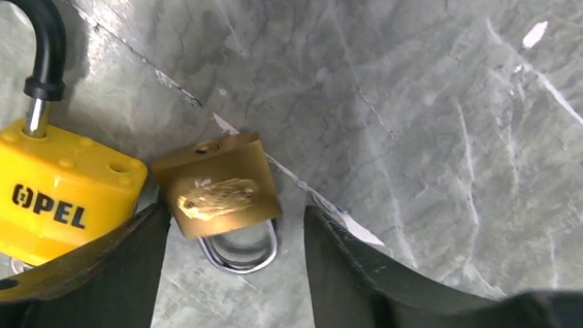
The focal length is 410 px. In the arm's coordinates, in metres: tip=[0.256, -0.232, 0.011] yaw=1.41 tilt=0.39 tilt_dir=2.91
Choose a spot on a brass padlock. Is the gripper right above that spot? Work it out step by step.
Brass padlock: at (217, 185)
Going straight down, the gripper lands at: (235, 212)
Offset right in the image ≈ -0.006 m
Offset up in the image ≈ 0.018 m
Image right, in the arm's axes = (cos(yaw), sin(yaw)) = (cos(1.41), sin(1.41)) = (0.160, 0.987)
Image up, in the arm's axes = (-sin(yaw), cos(yaw)) = (-0.987, 0.160)
Move = offset right × image right + offset up × image up = -0.006 × (0.160, 0.987) + 0.018 × (-0.987, 0.160) = (-0.019, -0.003) m
Goal = tip + move = (0.256, -0.232) + (-0.019, -0.003) = (0.237, -0.235) m
Distance to move = √((-0.019)² + (-0.003)²) = 0.019 m
Lined up (within 0.02 m)? 0.019 < 0.02, so yes
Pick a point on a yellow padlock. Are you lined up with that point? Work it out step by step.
Yellow padlock: at (57, 188)
Going straight down, the gripper lands at: (235, 212)
Offset right in the image ≈ -0.051 m
Offset up in the image ≈ 0.025 m
Image right, in the arm's axes = (cos(yaw), sin(yaw)) = (cos(1.41), sin(1.41)) = (0.160, 0.987)
Image up, in the arm's axes = (-sin(yaw), cos(yaw)) = (-0.987, 0.160)
Move = offset right × image right + offset up × image up = -0.051 × (0.160, 0.987) + 0.025 × (-0.987, 0.160) = (-0.033, -0.046) m
Goal = tip + move = (0.256, -0.232) + (-0.033, -0.046) = (0.223, -0.278) m
Distance to move = √((-0.033)² + (-0.046)²) = 0.057 m
Lined up (within 0.02 m)? 0.057 ≥ 0.02, so no
